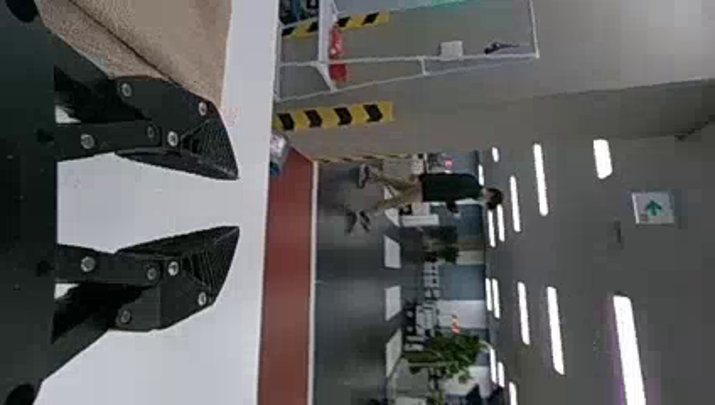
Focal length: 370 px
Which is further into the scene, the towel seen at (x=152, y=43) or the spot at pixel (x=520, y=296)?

the spot at pixel (x=520, y=296)

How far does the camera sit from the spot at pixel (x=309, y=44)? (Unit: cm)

236.0 centimetres

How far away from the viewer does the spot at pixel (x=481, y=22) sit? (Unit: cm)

212.6 centimetres

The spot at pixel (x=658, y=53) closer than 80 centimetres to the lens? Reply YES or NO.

NO

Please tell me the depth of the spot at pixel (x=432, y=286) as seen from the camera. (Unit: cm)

1401.2 centimetres

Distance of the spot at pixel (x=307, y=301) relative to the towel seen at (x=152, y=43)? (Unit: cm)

287.2 centimetres

